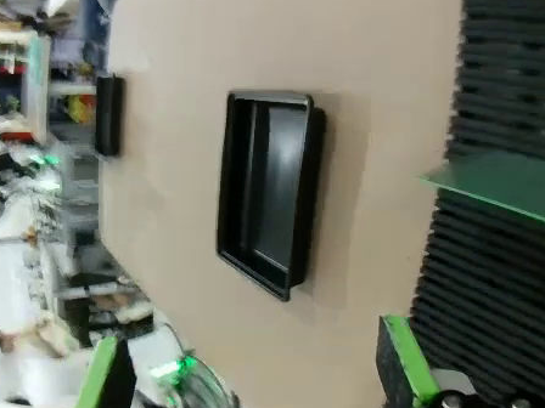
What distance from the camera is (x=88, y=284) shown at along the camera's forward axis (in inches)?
104.56

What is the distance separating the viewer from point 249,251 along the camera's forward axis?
49.0 cm

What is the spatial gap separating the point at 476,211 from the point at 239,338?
0.361m

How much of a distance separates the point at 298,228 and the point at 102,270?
3017 millimetres

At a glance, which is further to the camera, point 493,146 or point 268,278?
point 268,278

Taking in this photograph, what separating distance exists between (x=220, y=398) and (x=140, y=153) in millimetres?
537

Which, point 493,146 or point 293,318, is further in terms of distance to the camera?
point 293,318

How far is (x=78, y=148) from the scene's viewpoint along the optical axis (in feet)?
7.370

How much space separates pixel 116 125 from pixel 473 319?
787 mm

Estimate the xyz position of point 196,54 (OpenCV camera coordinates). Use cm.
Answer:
(-10.5, -20.8, 58.0)

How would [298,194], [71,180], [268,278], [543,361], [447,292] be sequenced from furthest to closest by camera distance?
[71,180] → [268,278] → [298,194] → [447,292] → [543,361]

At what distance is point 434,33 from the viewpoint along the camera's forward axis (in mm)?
285

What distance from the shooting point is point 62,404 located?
2.498 feet

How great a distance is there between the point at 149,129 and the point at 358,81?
1.579ft

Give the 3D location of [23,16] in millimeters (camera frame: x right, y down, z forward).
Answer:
(-2848, -2183, 4171)

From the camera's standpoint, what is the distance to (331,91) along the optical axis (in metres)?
0.376

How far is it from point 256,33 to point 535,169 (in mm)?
348

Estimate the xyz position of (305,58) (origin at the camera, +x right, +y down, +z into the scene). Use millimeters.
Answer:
(31, -137, 400)

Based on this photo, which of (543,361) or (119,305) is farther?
(119,305)

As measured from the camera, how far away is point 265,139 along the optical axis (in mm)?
456

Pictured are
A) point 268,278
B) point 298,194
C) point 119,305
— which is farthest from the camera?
point 119,305

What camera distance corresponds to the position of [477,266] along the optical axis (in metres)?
0.251

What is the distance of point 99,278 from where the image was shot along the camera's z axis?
2850 millimetres
